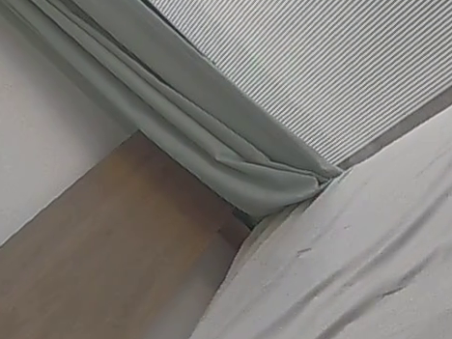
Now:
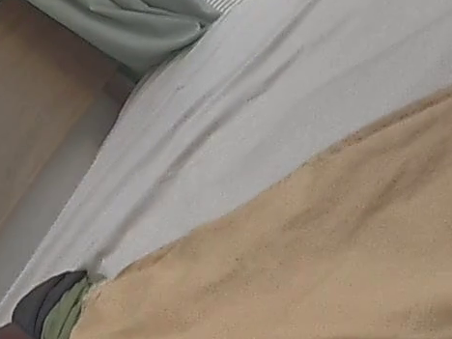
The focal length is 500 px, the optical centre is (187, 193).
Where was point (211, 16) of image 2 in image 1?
[328, 174]
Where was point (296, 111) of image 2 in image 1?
[436, 326]
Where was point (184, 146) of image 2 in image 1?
[317, 327]
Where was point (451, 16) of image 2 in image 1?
out of view
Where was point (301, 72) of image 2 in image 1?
[438, 281]
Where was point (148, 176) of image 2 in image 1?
out of view
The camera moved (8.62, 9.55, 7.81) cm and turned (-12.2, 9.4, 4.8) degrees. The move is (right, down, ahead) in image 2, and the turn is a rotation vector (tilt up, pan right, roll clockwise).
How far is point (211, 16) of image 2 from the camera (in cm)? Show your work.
Match in image 1: (328, 174)
Lens distortion: too large to triangulate
Estimated depth ≈ 128.8 cm
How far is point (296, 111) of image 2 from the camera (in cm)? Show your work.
Match in image 1: (436, 326)
Lens distortion: too large to triangulate
Estimated depth ≈ 50.0 cm
